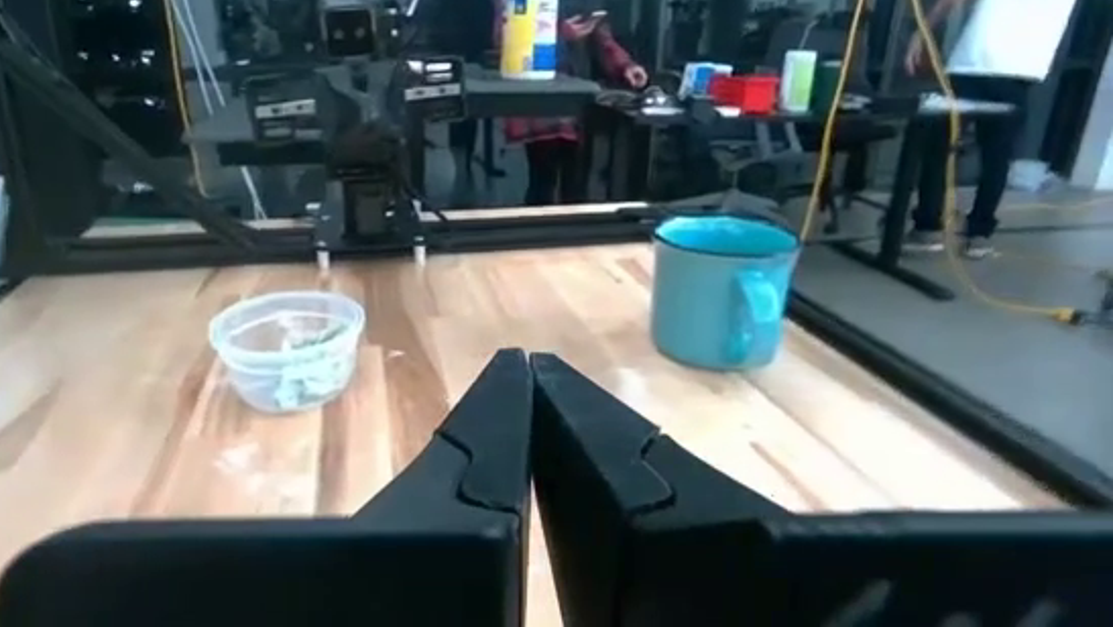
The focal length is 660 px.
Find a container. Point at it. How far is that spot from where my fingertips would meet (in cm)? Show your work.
Where the fingertips would meet: at (532, 376), depth ≈ 10.9 cm
Container: at (283, 334), depth ≈ 51.0 cm
Forward = object depth − fingertip depth = 51.0 − 10.9 = 40.1 cm
Right of the fingertips ≈ -15.3 cm
Down from the fingertips ≈ 3.7 cm
Total distance = √(forward² + right² + down²) = √(40.1² + (-15.3)² + 3.7²) = 43.1 cm
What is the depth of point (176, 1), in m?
3.059
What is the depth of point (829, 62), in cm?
265.4
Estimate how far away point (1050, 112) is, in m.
3.760
